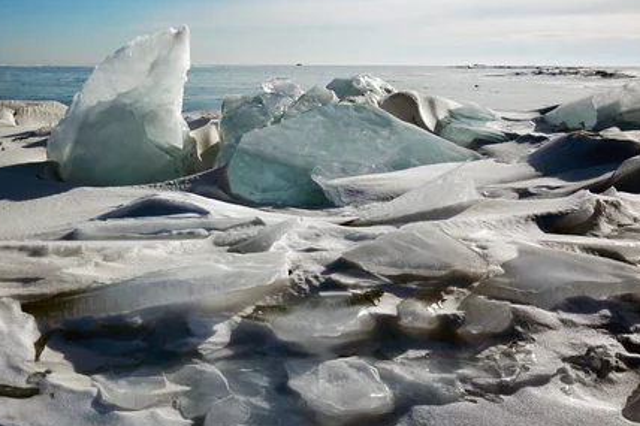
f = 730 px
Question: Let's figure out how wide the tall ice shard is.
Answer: I'd put it at 0.71 m.

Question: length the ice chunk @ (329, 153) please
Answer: I'd put the ice chunk @ (329, 153) at 1.36 m.

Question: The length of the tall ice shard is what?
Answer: It comes to about 1.08 m.

